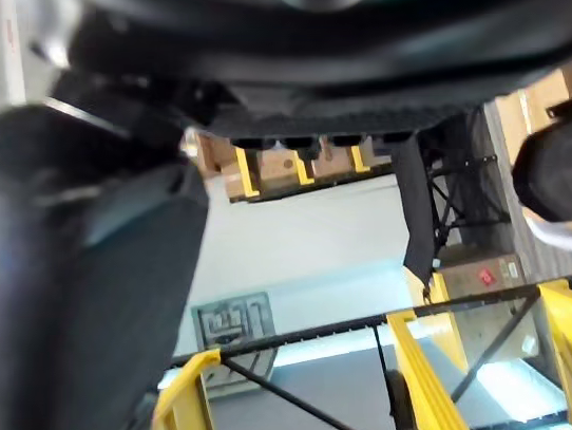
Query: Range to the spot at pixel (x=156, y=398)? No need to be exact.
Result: 3 in
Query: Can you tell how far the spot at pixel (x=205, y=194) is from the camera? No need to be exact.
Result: 3 in
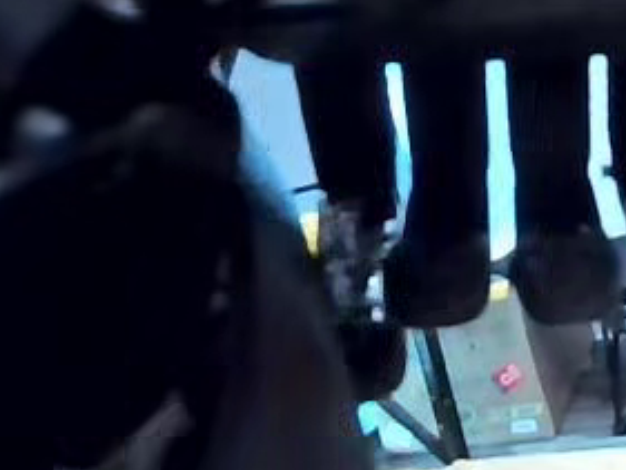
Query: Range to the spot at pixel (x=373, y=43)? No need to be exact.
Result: 3 in
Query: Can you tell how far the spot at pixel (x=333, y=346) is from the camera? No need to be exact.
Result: 3 in
